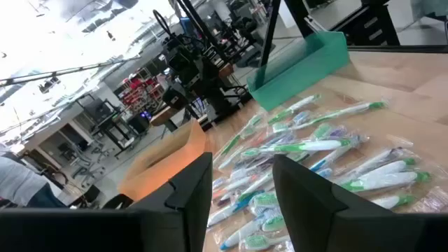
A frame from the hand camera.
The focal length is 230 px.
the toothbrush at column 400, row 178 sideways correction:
Right 17.2 centimeters
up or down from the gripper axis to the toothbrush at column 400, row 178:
Down
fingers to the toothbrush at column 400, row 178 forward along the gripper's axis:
10.6 centimeters
